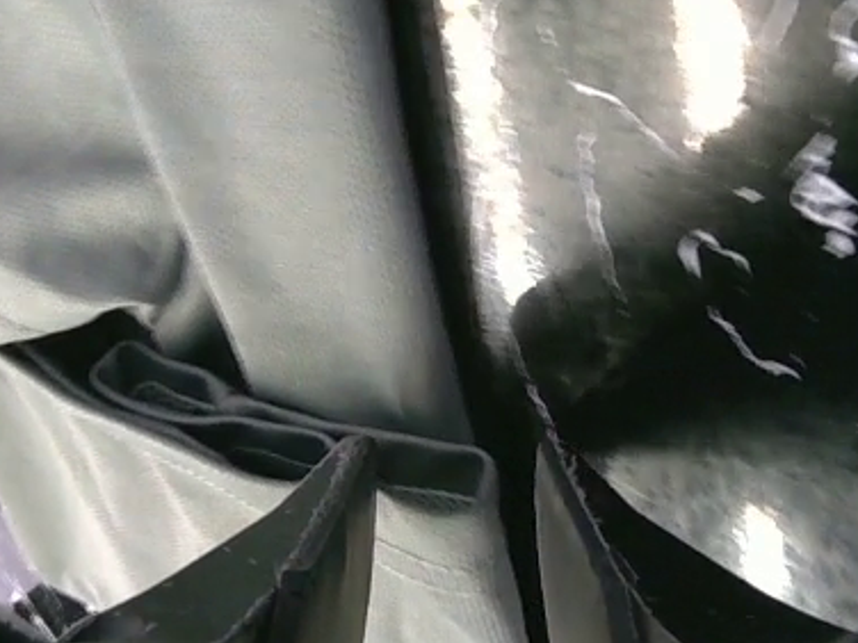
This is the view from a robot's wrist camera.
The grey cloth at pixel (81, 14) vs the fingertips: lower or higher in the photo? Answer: In the photo, the grey cloth at pixel (81, 14) appears higher than the fingertips.
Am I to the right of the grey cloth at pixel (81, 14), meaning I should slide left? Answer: yes
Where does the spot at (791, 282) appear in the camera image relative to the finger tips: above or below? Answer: The spot at (791, 282) appears above the finger tips in the camera image.
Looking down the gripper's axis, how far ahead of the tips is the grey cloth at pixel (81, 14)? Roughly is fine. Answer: Around 6 cm to go.
